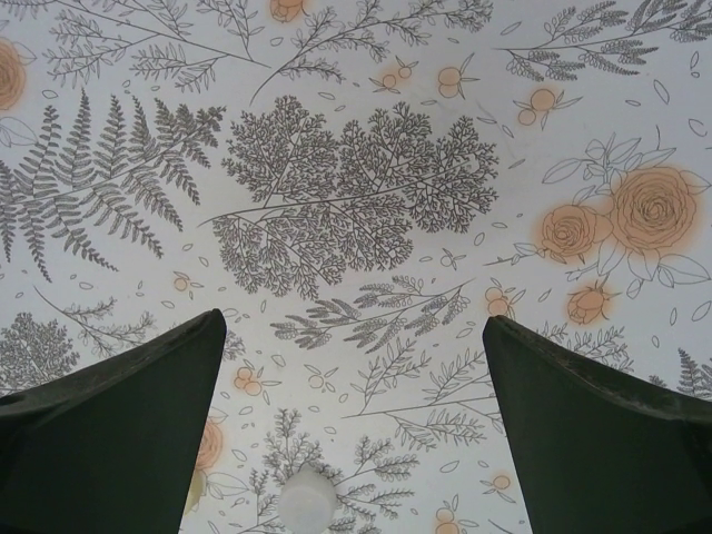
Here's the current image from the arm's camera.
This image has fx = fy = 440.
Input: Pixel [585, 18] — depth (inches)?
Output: 8.3 in
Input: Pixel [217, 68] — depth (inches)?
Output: 9.2 in
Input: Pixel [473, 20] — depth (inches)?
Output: 8.5 in
